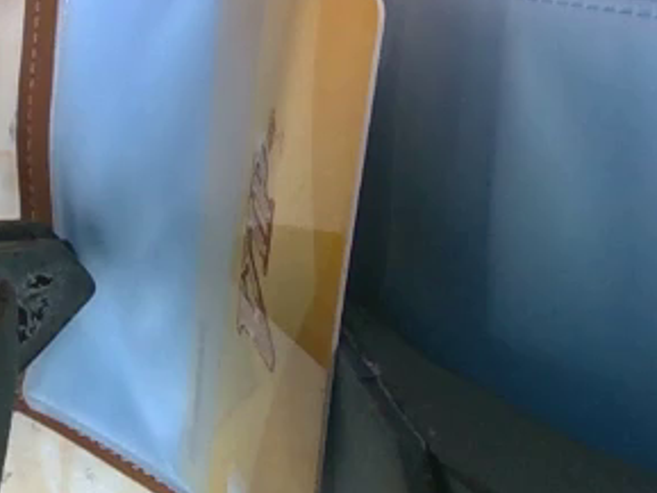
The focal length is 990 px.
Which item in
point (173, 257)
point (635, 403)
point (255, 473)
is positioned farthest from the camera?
point (173, 257)

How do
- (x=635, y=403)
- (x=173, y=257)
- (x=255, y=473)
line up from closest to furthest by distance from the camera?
(x=635, y=403)
(x=255, y=473)
(x=173, y=257)

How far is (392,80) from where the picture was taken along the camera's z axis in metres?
0.130

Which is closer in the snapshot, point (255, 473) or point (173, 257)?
point (255, 473)

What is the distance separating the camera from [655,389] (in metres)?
0.113

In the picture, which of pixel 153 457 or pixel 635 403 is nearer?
pixel 635 403

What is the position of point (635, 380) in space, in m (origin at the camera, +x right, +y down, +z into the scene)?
(0.033, 0.014, 0.114)

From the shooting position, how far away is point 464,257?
0.415ft

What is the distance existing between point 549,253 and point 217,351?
5.6 centimetres

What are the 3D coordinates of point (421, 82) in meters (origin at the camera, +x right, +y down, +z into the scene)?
(0.011, -0.021, 0.127)

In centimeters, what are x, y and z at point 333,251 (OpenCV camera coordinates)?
(0.0, 0.0, 11.5)

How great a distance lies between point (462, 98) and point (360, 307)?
0.095ft

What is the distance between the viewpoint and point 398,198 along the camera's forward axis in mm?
133

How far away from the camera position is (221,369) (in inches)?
5.89

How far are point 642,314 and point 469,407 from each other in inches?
1.04

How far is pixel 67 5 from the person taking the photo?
172 mm

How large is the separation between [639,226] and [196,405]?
79 millimetres

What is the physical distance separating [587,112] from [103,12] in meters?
0.090

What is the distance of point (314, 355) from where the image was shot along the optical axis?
0.121 metres

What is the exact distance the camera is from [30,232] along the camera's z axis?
0.572ft

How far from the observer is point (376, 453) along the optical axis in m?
0.100

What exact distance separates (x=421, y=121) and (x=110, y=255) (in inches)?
2.73
